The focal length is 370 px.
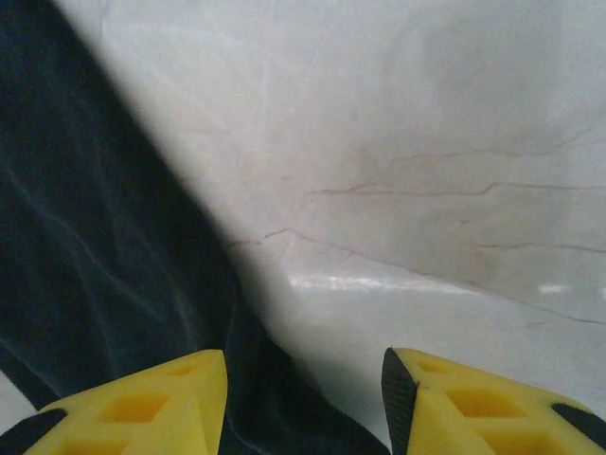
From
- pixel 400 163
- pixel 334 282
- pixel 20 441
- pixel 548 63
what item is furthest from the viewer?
pixel 334 282

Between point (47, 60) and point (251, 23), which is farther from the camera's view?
point (47, 60)

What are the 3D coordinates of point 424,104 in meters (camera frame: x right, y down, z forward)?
(0.032, -0.031, 0.093)

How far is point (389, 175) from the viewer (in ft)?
0.34

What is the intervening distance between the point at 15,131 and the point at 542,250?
18.9 cm

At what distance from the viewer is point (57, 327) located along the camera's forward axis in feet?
0.60

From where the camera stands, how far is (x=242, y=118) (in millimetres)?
114

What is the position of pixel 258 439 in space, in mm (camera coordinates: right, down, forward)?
(-14, 72, 126)

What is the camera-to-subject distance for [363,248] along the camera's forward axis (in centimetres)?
11.5

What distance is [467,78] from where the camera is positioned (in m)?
0.09

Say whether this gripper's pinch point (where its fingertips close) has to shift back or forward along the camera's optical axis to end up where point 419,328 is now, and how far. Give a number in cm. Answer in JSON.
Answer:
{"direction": "forward", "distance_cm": 2.5}

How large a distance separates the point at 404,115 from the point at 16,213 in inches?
6.77

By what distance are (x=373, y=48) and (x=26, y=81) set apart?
12.9 cm

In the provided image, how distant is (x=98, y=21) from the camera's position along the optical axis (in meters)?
0.12

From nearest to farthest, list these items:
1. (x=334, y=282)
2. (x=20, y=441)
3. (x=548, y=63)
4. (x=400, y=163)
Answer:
(x=20, y=441), (x=548, y=63), (x=400, y=163), (x=334, y=282)

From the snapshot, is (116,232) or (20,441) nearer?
(20,441)

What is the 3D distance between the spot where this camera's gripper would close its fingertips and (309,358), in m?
0.05

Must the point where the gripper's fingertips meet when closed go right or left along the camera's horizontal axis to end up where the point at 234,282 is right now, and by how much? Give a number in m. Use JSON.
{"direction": "left", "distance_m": 0.025}

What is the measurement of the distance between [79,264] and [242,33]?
123mm

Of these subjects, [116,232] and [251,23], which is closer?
[251,23]

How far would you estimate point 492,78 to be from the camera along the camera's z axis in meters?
0.09

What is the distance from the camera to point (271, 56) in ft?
0.34

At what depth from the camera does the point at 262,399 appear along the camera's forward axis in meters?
0.13

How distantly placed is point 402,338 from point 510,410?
5.8cm

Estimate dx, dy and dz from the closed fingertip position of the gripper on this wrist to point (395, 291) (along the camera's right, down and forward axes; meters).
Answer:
(0.029, -0.016, 0.023)

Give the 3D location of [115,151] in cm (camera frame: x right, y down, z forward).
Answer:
(-6.5, -2.7, 13.1)

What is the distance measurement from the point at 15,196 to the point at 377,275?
0.16m
